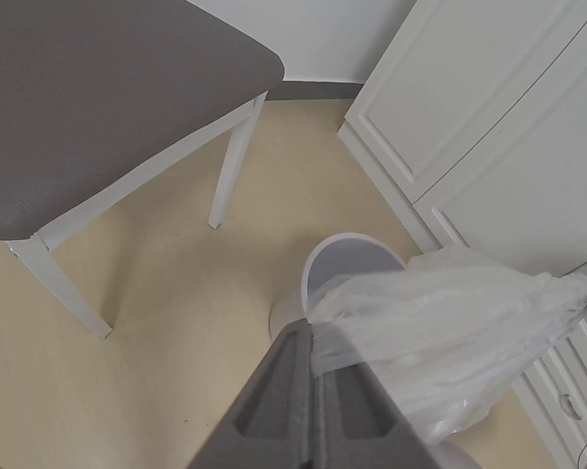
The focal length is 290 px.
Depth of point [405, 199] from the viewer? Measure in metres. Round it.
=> Roughly 0.89 metres.
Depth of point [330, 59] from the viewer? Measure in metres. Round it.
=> Roughly 0.94 metres.
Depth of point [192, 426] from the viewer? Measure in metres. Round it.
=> Roughly 0.48 metres.
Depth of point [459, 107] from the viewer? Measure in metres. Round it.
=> Roughly 0.63 metres.
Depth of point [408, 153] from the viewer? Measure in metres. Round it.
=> Roughly 0.81 metres.
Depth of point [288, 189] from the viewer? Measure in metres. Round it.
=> Roughly 0.83 metres.
